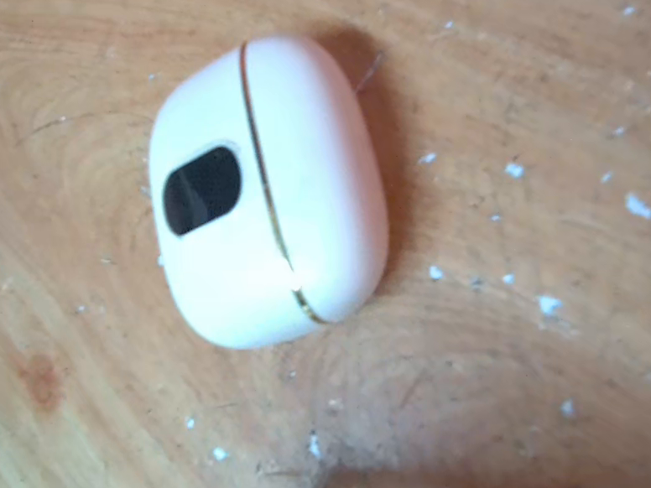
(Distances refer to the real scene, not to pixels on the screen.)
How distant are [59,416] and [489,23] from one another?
13.4cm

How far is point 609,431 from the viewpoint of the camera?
0.296 feet

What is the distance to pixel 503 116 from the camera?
0.10 meters

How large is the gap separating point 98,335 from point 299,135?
8.0 centimetres

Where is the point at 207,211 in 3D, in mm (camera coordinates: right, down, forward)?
(-22, -6, 104)

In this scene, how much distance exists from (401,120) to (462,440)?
0.06 metres

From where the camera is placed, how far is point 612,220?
0.09 metres

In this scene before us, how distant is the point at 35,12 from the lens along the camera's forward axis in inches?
6.67

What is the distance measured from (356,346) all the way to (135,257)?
63 millimetres

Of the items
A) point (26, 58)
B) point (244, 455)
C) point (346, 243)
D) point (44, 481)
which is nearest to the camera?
point (346, 243)

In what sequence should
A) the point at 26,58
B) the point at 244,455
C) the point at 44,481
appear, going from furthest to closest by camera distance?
1. the point at 26,58
2. the point at 44,481
3. the point at 244,455

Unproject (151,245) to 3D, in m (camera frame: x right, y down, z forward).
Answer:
(-0.043, 0.000, 0.139)

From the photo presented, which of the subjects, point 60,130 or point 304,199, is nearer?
point 304,199

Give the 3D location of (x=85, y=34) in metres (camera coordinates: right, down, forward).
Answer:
(-0.067, -0.054, 0.158)

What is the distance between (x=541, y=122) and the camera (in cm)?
10.1

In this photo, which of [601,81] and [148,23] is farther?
[148,23]

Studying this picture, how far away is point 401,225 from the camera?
11.1 cm

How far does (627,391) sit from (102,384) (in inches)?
4.56

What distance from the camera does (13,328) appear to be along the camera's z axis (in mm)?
157

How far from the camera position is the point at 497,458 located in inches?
3.83

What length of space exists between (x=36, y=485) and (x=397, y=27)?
13.7 centimetres

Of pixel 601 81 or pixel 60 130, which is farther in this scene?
pixel 60 130

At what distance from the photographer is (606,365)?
9.2 centimetres
